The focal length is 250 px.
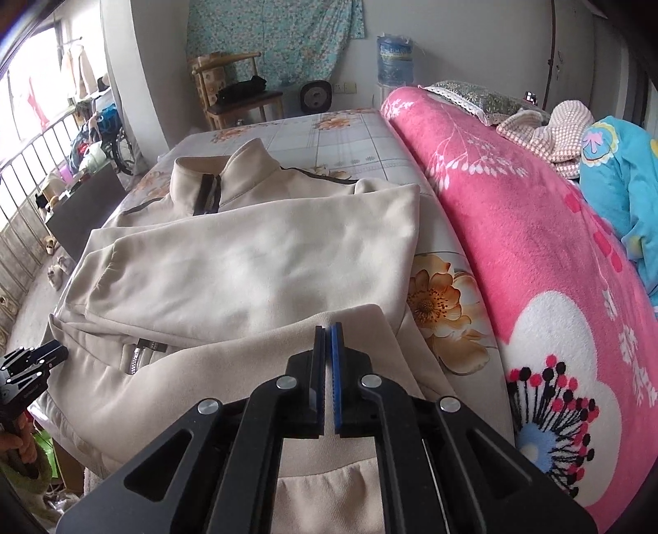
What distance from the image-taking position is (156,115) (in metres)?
1.14

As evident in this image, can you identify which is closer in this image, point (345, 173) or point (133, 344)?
point (133, 344)

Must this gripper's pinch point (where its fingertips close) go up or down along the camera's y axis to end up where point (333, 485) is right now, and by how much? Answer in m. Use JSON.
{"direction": "down", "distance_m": 0.086}

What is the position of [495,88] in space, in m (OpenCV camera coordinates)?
(1.376, -1.486, 1.284)

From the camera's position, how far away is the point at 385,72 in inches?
50.06

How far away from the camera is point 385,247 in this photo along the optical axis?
21.7cm

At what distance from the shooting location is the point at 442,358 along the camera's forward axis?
157 mm

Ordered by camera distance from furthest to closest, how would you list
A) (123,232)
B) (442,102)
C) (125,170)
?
1. (125,170)
2. (442,102)
3. (123,232)

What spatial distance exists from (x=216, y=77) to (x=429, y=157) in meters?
1.78

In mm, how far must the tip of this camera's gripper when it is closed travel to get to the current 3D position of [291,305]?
63

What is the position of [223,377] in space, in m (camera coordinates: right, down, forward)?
(-0.060, 0.062, 0.131)

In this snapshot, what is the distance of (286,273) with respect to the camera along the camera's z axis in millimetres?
210

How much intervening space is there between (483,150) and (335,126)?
315 millimetres

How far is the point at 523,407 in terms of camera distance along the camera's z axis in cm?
12.2

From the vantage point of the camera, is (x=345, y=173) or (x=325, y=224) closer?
(x=325, y=224)

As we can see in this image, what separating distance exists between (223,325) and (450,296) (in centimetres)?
18.0

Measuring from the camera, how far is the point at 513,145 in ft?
1.22

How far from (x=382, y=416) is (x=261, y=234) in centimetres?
21.8

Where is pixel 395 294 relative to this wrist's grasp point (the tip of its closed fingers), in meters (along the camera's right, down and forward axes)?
(0.050, -0.020, 0.052)

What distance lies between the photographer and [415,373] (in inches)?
5.69

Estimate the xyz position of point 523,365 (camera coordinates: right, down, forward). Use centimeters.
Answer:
(15.1, 7.2, 14.0)

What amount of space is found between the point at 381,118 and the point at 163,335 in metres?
0.59

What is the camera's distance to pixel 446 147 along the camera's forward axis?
1.116ft

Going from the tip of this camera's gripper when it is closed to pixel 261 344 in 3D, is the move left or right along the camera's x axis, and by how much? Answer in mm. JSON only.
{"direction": "left", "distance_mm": 38}

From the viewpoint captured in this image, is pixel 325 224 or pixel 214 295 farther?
pixel 325 224

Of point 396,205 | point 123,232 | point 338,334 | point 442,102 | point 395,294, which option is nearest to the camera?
point 338,334

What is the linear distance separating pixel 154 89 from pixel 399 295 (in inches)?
74.19
